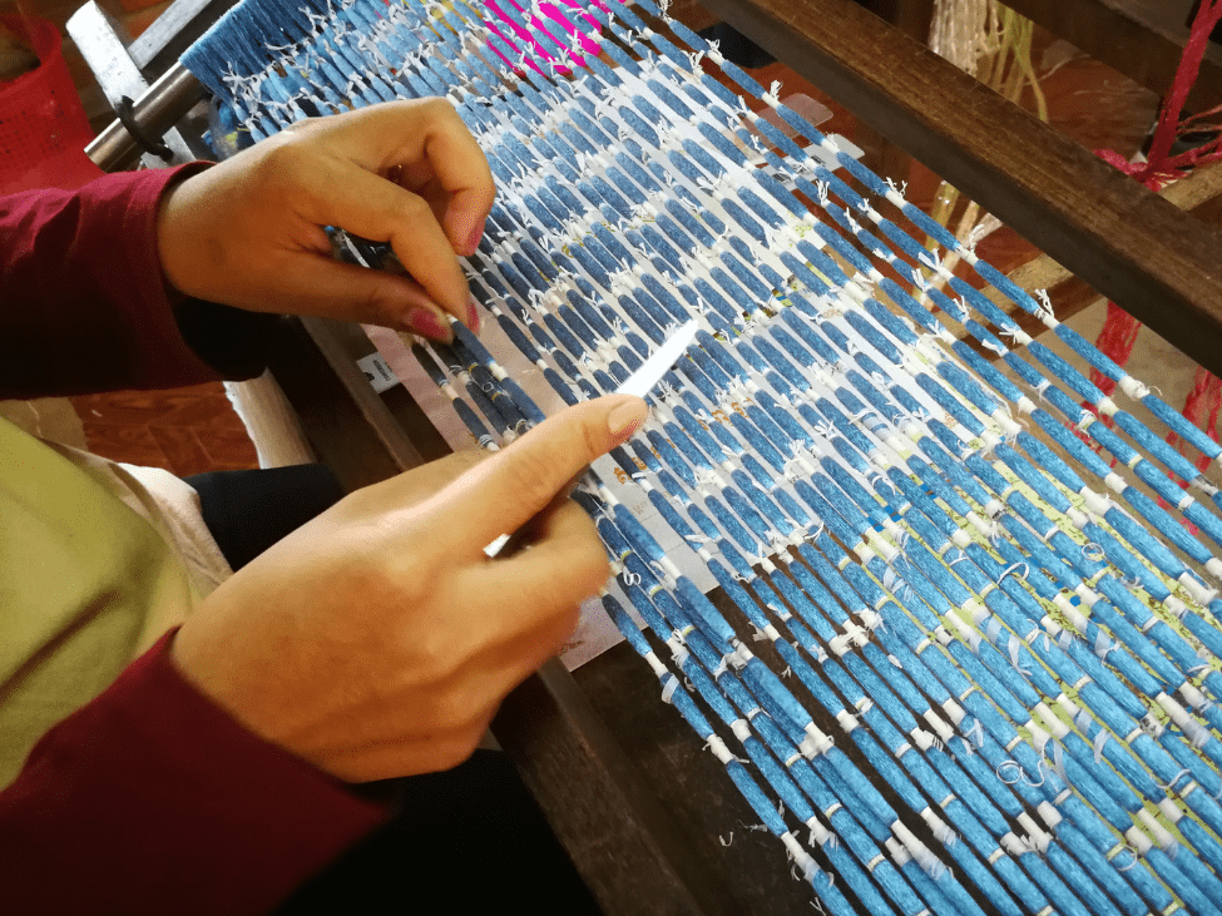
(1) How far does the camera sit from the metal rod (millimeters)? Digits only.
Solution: 650
